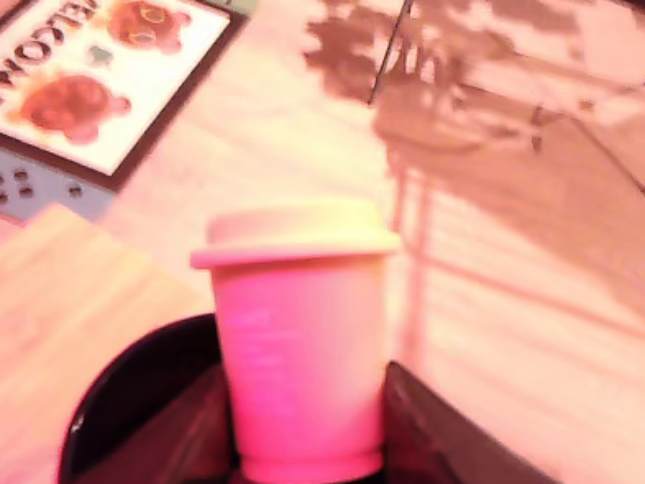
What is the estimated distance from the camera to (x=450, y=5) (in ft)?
6.41

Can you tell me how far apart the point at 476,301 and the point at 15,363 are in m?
1.12

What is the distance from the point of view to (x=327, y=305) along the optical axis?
0.373ft

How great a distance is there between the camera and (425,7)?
1921 millimetres

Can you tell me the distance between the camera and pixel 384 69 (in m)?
1.66

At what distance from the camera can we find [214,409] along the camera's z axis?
0.359 feet

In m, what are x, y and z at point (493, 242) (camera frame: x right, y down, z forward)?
(0.321, 0.000, 1.424)

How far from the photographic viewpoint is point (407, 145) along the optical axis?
5.096ft

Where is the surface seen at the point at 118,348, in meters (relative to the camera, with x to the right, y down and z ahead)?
(-0.079, 0.041, 0.283)

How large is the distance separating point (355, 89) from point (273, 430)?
156.4 centimetres

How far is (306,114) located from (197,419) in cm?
147.2

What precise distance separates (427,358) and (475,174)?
47.9 centimetres

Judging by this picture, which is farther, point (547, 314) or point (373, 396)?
point (547, 314)

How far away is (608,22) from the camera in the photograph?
206.1 cm

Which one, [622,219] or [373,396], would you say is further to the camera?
[622,219]

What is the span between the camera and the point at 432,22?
74.06 inches

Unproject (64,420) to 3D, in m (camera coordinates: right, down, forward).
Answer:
(-0.091, 0.064, 0.260)

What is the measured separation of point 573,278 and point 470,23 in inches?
31.79

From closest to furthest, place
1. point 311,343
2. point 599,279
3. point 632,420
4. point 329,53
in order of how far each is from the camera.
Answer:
point 311,343
point 632,420
point 599,279
point 329,53

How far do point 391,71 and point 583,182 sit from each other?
485 mm

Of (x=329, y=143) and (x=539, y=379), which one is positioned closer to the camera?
(x=539, y=379)

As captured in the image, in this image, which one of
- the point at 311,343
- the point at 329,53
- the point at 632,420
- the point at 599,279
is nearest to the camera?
the point at 311,343

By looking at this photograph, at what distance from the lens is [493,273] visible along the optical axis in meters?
1.38
